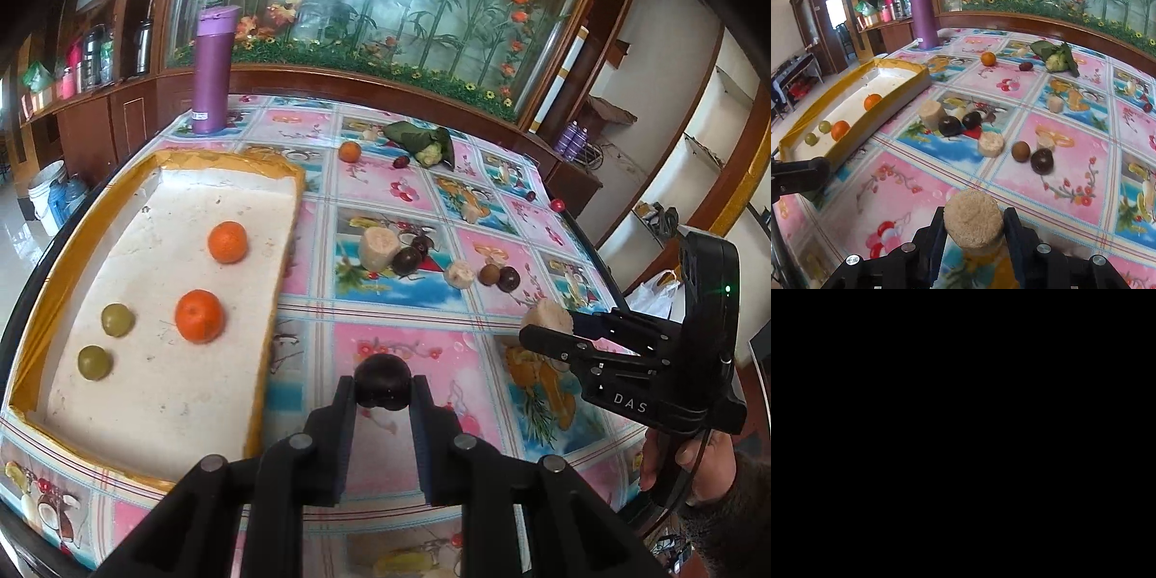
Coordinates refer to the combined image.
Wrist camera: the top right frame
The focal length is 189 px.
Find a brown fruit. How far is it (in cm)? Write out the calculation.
Pixel: (1021, 151)
Edge pixels: (1020, 140), (1020, 162)
Size in pixels = 162 - 140 = 22 px
Actual size ≈ 2.3 cm
Depth = focal length * actual size / size in pixels = 189 * 2.3 / 22 = 19.8 cm
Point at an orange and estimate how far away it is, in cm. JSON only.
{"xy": [988, 59], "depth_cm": 34.2}
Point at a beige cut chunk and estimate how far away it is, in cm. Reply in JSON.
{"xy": [971, 223], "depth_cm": 10.3}
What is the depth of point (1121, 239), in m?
0.137
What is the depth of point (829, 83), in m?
2.449
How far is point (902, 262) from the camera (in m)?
0.066
